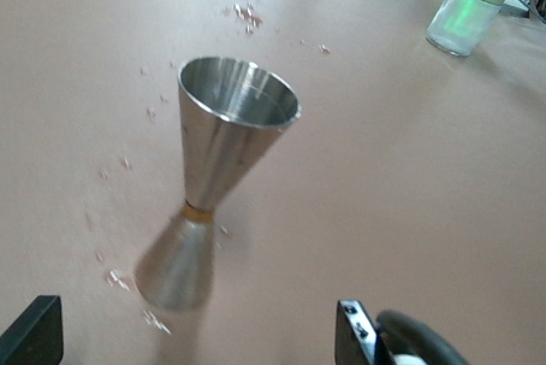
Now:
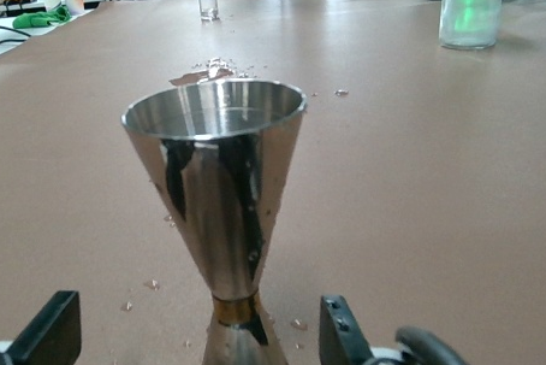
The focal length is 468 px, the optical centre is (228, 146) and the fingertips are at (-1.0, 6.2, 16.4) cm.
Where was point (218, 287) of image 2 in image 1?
[192, 197]
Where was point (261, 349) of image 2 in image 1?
[204, 245]
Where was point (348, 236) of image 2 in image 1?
[281, 180]
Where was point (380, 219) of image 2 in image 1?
[310, 176]
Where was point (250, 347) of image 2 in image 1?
[197, 241]
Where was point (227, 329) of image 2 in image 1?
[187, 224]
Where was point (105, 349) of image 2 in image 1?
[81, 199]
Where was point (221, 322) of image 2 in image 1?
[184, 218]
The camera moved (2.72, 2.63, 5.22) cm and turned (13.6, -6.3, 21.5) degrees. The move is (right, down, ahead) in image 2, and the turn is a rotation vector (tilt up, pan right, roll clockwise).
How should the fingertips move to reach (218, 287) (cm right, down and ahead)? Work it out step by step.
In image 1: (192, 197)
Lens distortion: small
Corrected for the turn = (192, 197) rotated by (-13.6, 6.3, -21.5) degrees = (286, 313)
Parallax in x = 286 - 218 = 68 px
Pixels from centre = 286 - 228 = 58 px
Depth = (focal length * move right - pixels from centre * move ahead) / parallax = (468 * 2.72 - 58 * 5.22) / 68 = (1272.96 - 302.76) / 68 = 970.2 / 68 = 14.3 cm
Right of the camera = (x - centre x) * depth / focal length = (218 - 228) * 14.3 / 468 = -0.3 cm
Down from the camera = (y - centre y) * depth / focal length = (287 - 146) * 14.3 / 468 = 4.3 cm
From the fingertips = (right, down, depth) - fingertips = (-0.3, 4.3, 14.3) - (-1.0, 6.2, 16.4) = (0.7, -1.9, -2.1) cm
Between the fingers? no
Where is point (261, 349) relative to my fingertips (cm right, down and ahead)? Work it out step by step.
In image 1: (204, 245)
Lens distortion: small
Corrected for the turn = (204, 245) rotated by (-13.6, 6.3, -21.5) degrees = (318, 360)
Parallax in x = 318 - 261 = 57 px
Pixels from centre = 318 - 228 = 90 px
Depth = (focal length * move right - pixels from centre * move ahead) / parallax = (468 * 2.72 - 90 * 5.22) / 57 = (1272.96 - 469.8) / 57 = 803.16 / 57 = 14.1 cm
Right of the camera = (x - centre x) * depth / focal length = (261 - 228) * 14.1 / 468 = 1.0 cm
Down from the camera = (y - centre y) * depth / focal length = (349 - 146) * 14.1 / 468 = 6.1 cm
From the fingertips = (right, down, depth) - fingertips = (1.0, 6.1, 14.1) - (-1.0, 6.2, 16.4) = (2.0, -0.1, -2.3) cm
Between the fingers? maybe
